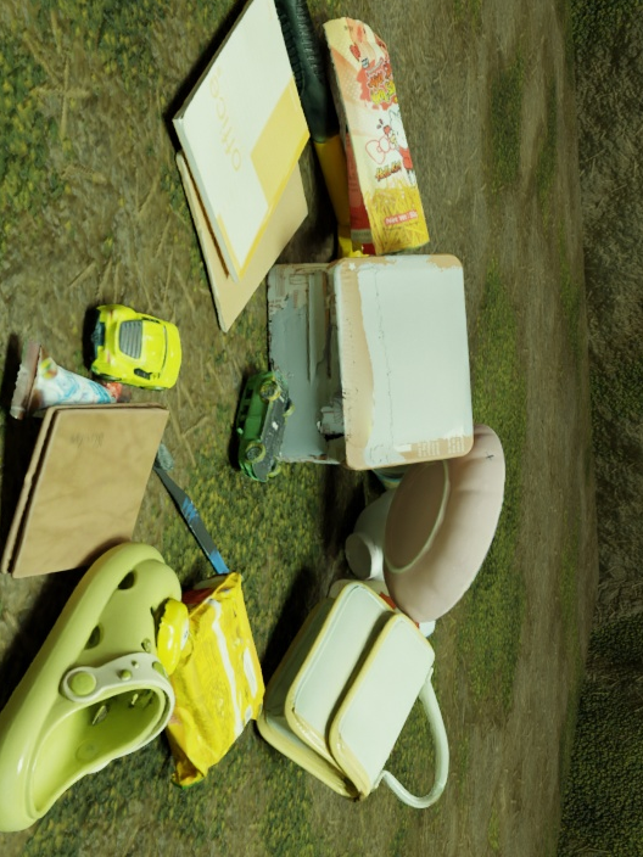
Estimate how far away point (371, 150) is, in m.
0.990
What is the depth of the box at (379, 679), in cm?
108.9
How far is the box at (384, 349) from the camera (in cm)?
97.0
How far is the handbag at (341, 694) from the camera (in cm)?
98.1
